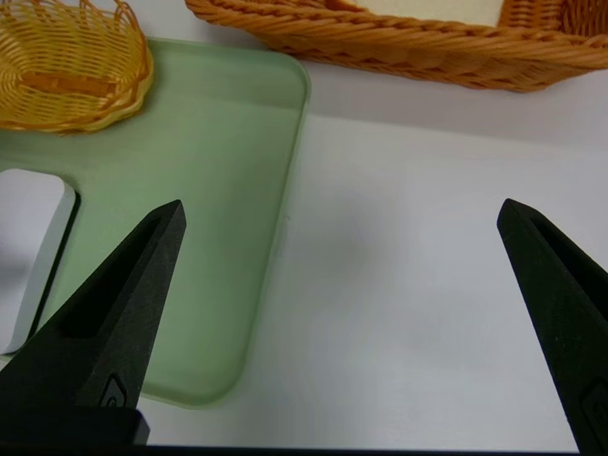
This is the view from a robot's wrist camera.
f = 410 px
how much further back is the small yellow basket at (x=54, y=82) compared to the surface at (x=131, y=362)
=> 25.4 cm
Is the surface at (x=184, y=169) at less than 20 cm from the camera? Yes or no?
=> No
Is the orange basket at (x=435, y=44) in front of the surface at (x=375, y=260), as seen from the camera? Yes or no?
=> Yes
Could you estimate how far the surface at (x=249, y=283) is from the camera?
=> 29.2 cm
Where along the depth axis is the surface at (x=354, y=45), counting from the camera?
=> 28.5 cm
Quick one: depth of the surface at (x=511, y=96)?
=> 31.2 cm
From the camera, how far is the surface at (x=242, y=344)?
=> 28.2 cm
